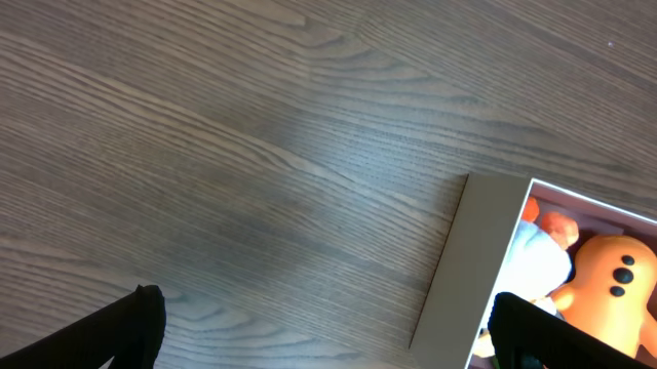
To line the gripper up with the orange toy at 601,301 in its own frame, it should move 0.247 meters right and 0.155 meters down.
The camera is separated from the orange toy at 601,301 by 0.300 meters.
